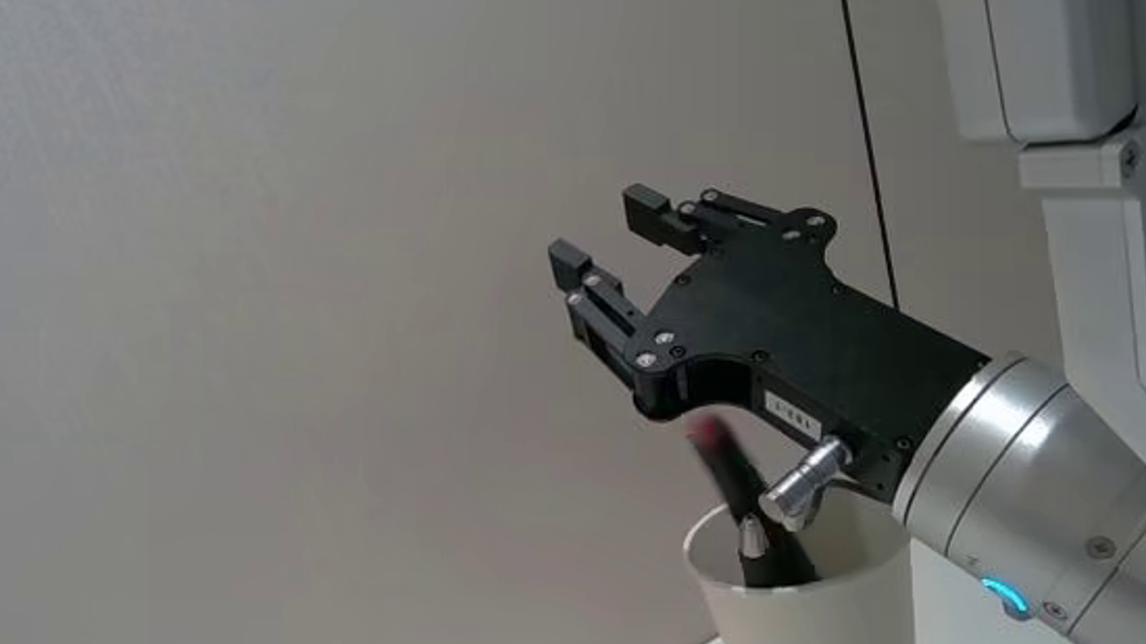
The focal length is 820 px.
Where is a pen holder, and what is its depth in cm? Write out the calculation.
Location: (846, 624)
Edges: (720, 630), (913, 613)
Size in the image = √((913 - 720)² + (630 - 613)²) = 194 px
True size ≈ 7.2 cm
Depth = focal length × true size / size in the image = 820 × 7.2 / 194 = 30.4 cm
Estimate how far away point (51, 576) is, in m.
0.322
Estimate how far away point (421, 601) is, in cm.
39.4
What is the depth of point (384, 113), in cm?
35.5
